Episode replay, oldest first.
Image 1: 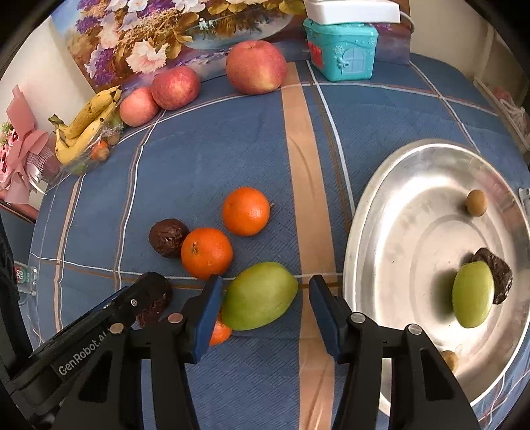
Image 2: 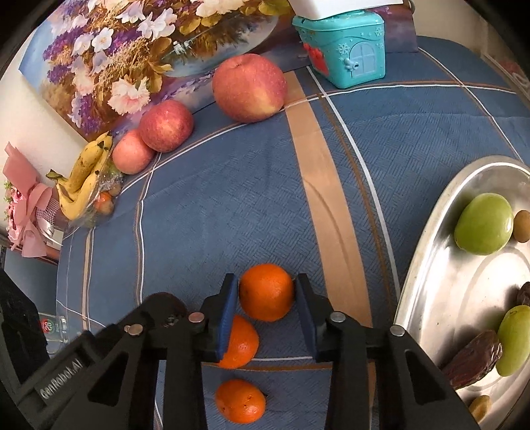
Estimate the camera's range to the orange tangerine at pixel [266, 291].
10.6 centimetres

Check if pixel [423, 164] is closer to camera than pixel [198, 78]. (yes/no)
yes

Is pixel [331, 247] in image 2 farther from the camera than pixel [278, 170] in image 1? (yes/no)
no

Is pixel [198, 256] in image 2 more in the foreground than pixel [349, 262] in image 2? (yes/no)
no

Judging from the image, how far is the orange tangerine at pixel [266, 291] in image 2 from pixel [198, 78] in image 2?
27.2 centimetres

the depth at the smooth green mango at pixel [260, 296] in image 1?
10.9 centimetres

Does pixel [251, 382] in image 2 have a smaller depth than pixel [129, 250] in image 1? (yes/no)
yes

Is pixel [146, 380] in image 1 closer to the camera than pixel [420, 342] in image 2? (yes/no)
no

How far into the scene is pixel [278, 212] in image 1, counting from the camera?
15.5 centimetres

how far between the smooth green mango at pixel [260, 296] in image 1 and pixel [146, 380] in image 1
16.3 centimetres

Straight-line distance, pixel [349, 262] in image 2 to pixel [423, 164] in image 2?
9.2 centimetres

